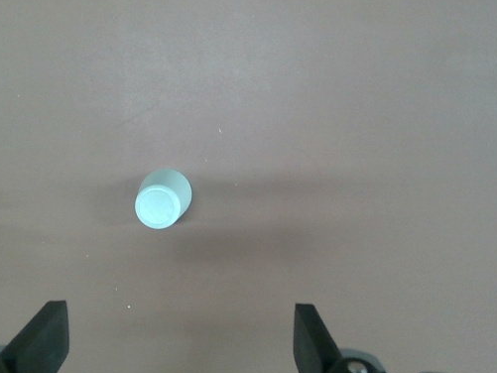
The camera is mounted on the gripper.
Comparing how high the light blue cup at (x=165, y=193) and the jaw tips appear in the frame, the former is higher.
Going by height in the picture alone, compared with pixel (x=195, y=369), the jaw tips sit higher.
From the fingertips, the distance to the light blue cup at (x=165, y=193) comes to 30.3 centimeters.
